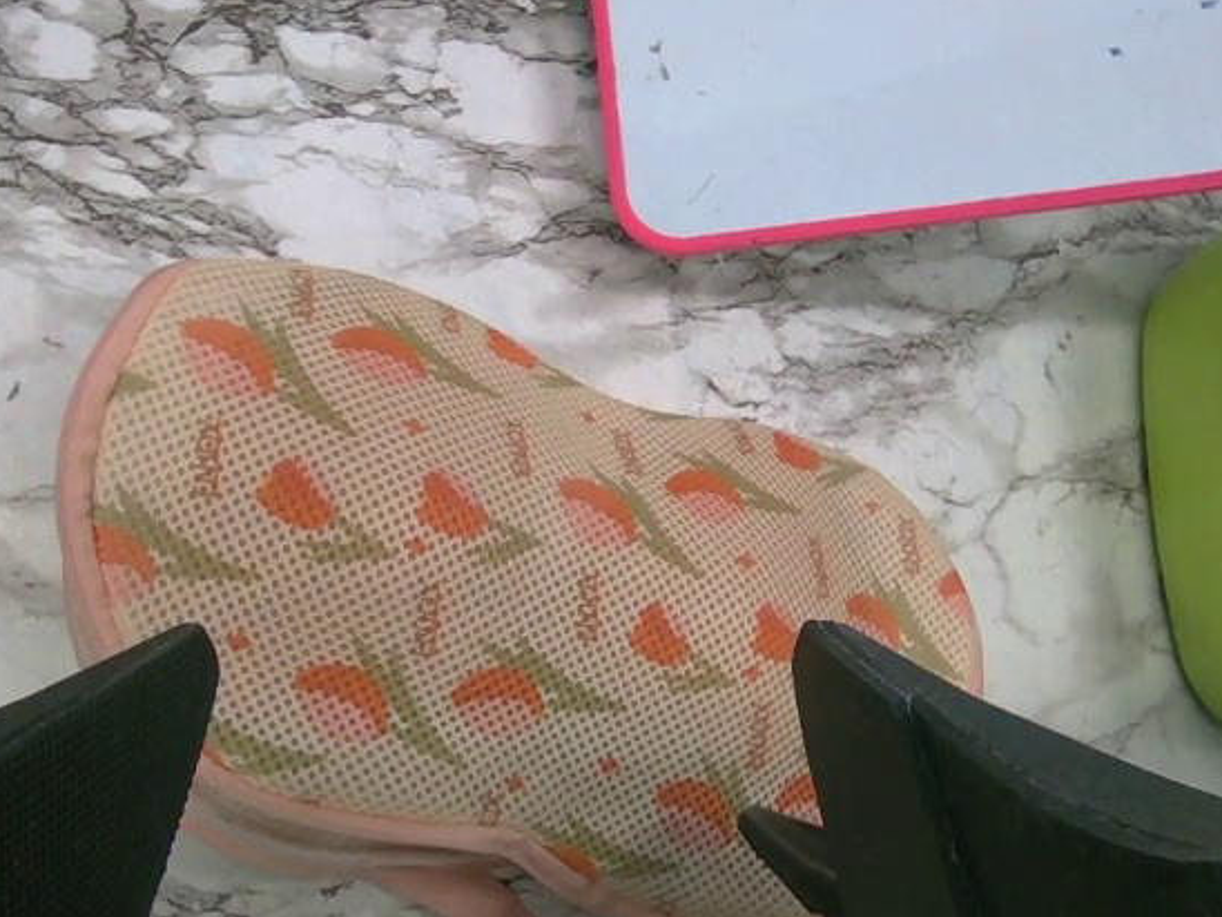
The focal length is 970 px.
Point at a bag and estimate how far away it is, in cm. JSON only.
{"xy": [498, 570], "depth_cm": 28.8}
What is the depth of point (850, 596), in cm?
34.8
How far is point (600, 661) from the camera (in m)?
0.299
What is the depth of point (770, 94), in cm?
34.8
